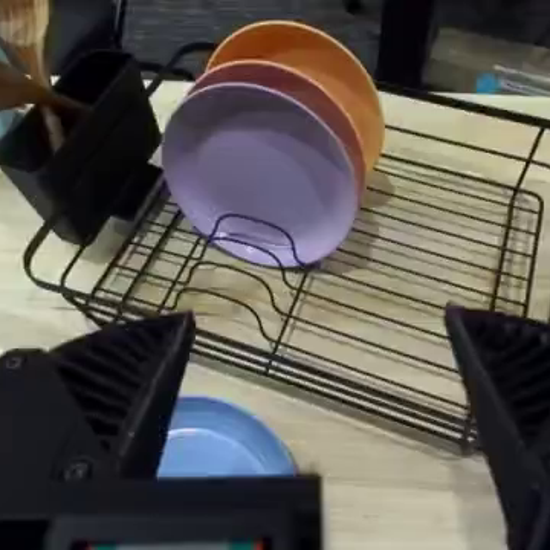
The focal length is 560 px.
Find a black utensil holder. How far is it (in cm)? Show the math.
Pixel: (86, 182)
Edge pixels: (58, 109), (144, 195)
Apparent size = √((144 − 58)² + (195 − 109)²) = 122 px
Physical size ≈ 10.7 cm
Depth = focal length × physical size ÷ apparent size = 560 × 10.7 ÷ 122 = 49.1 cm
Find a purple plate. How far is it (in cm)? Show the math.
Pixel: (255, 161)
Edge pixels: (179, 109), (341, 241)
Apparent size = √((341 − 179)² + (241 − 109)²) = 209 px
Physical size ≈ 17.4 cm
Depth = focal length × physical size ÷ apparent size = 560 × 17.4 ÷ 209 = 46.6 cm
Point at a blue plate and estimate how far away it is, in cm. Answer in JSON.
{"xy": [222, 443], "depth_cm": 43.7}
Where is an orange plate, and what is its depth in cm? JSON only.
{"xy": [286, 43], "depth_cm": 48.0}
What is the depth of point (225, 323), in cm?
50.2
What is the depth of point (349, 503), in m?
0.420
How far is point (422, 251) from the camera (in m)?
0.547
